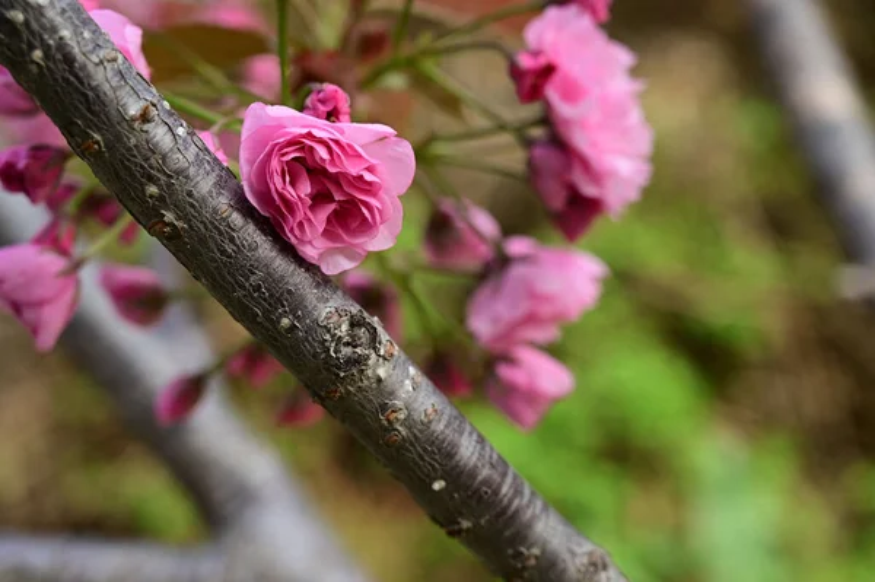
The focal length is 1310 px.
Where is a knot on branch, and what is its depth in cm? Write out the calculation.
Position in the image: (350, 339)
Edges: (336, 307), (360, 369)
Apparent span = √((360 − 336)² + (369 − 307)²) = 66 px
Real span ≈ 1.4 cm
Distance = focal length × real span ÷ apparent span = 1310 × 1.4 ÷ 66 = 27.8 cm
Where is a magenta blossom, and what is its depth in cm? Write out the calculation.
Position in the image: (325, 183)
Edges: (242, 129), (398, 231)
Apparent span = √((398 − 242)² + (231 − 129)²) = 186 px
Real span ≈ 3.9 cm
Distance = focal length × real span ÷ apparent span = 1310 × 3.9 ÷ 186 = 27.5 cm
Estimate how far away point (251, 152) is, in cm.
26.8
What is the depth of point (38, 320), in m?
0.33
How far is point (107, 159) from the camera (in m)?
0.26
